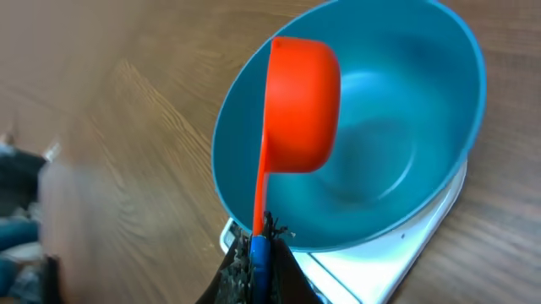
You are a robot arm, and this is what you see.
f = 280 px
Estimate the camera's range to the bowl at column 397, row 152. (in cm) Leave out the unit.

18.8

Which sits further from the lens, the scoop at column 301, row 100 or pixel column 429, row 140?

pixel column 429, row 140

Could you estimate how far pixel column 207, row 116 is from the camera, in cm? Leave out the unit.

41.1

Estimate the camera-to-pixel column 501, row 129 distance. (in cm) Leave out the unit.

19.3

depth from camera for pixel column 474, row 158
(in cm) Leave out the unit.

19.5

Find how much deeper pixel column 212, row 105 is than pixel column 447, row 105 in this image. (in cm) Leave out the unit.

24.8

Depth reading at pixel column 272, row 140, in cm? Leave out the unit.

10.8

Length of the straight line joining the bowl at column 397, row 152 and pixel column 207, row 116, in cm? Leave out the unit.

29.1

